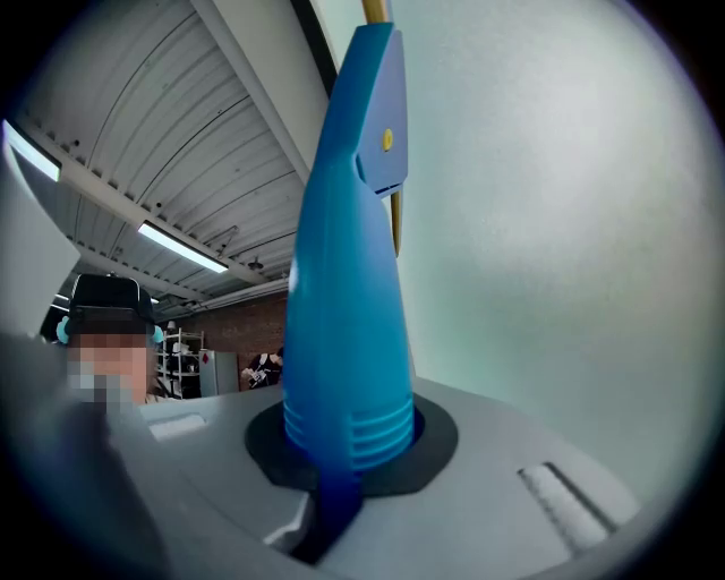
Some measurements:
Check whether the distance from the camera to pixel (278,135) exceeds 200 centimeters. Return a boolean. false
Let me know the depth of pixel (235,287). ~300 centimeters
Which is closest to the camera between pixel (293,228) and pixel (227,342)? pixel (293,228)
